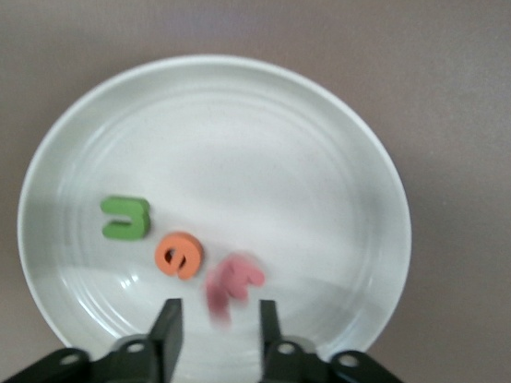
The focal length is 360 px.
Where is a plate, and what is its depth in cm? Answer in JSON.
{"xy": [246, 158], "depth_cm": 18.6}
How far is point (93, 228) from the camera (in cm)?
19.6
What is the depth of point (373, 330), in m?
0.20
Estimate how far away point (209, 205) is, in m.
0.20
